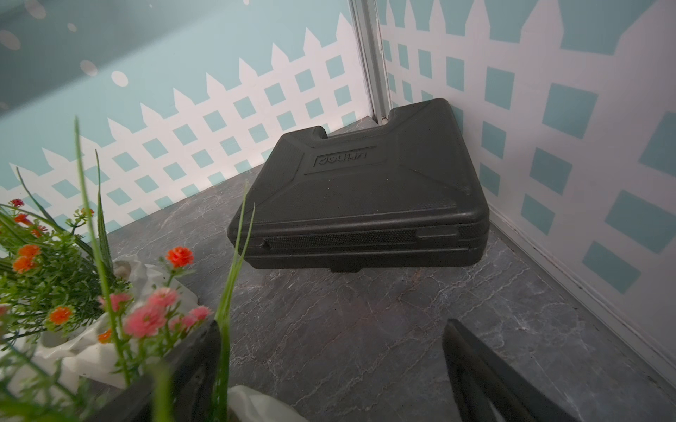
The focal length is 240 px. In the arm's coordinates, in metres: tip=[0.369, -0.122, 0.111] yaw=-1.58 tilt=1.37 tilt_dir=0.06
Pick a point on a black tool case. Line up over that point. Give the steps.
Black tool case: at (365, 197)
Where the gripper would land: (380, 408)
Error right in the picture: about 0.019 m, after correcting for the viewing angle (in raw pixels, the point is left of the landing spot)
Error up in the picture: about 0.118 m
Picture right, in the arm's axes = (cos(yaw), sin(yaw)) = (cos(-1.58), sin(-1.58)) = (-0.009, -1.000)
Picture up, in the arm's axes = (-sin(yaw), cos(yaw)) = (1.000, -0.009)
Move = error right * picture right + error up * picture up = 0.019 * (-0.009, -1.000) + 0.118 * (1.000, -0.009) = (0.118, -0.020) m
Goal = tip + move = (0.369, -0.122) + (0.118, -0.020) = (0.487, -0.142) m
Length of the move = sqrt(0.118^2 + (-0.020)^2) = 0.120 m
Lined up before the move (within 0.02 m)? 0.120 >= 0.02, so no
